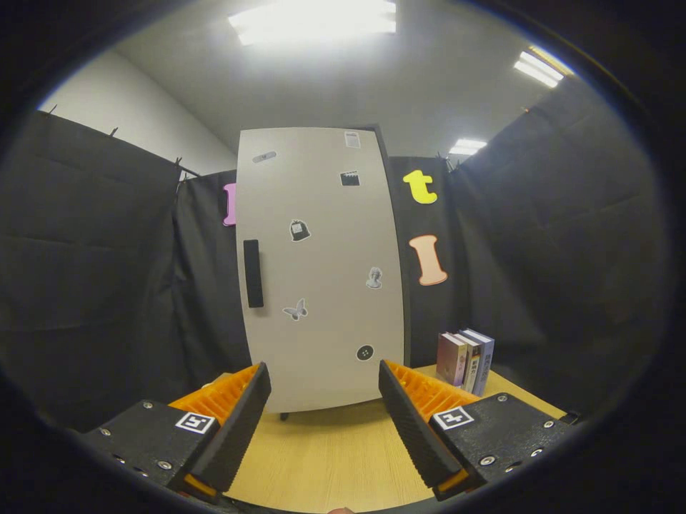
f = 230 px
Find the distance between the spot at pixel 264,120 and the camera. 2.14 m
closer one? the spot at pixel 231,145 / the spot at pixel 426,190 the spot at pixel 426,190
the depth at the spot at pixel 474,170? 1.12 m
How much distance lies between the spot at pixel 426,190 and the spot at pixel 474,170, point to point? 0.36 m
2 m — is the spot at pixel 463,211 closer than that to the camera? yep
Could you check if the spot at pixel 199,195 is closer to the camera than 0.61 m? nope
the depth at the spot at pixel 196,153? 1.75 m
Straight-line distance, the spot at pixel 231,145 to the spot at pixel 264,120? 0.66 m
